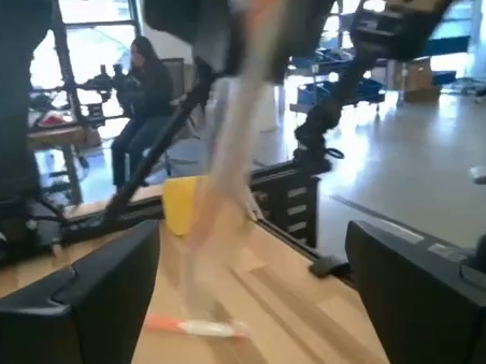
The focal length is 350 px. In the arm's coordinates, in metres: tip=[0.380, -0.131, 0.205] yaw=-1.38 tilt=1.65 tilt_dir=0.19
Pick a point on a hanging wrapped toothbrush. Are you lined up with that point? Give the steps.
Hanging wrapped toothbrush: pixel (231, 161)
Where the gripper would land, going straight down: (260, 235)
Offset right in the image ≈ -0.007 m
Offset up in the image ≈ 0.005 m
Image right, in the arm's axes = (cos(yaw), sin(yaw)) = (cos(-1.38), sin(-1.38)) = (0.190, -0.982)
Image up, in the arm's axes = (-sin(yaw), cos(yaw)) = (0.982, 0.190)
Move = offset right × image right + offset up × image up = -0.007 × (0.190, -0.982) + 0.005 × (0.982, 0.190) = (0.004, 0.008) m
New position = tip + move = (0.380, -0.131) + (0.004, 0.008) = (0.384, -0.123) m
Length of the move = √(0.004² + 0.008²) = 0.009 m
Lined up (within 0.02 m)? 0.009 < 0.02, so yes
